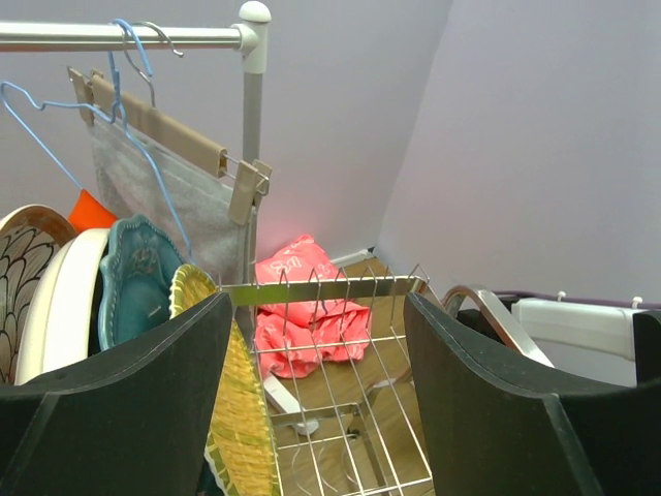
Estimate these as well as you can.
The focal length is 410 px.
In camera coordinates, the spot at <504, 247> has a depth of 0.85 m.
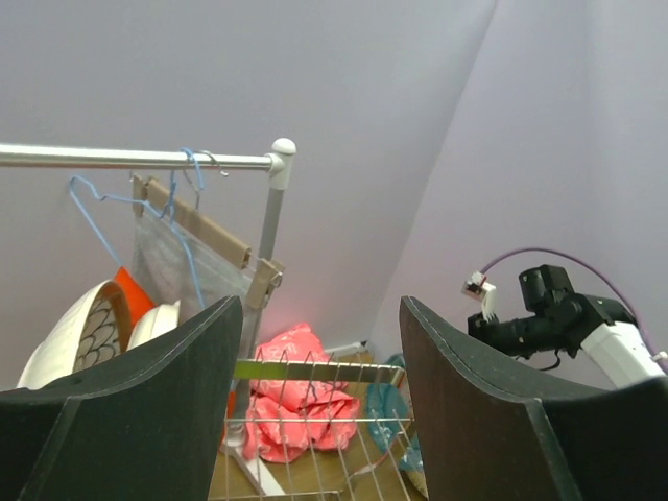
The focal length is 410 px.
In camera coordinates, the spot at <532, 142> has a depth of 0.80 m.
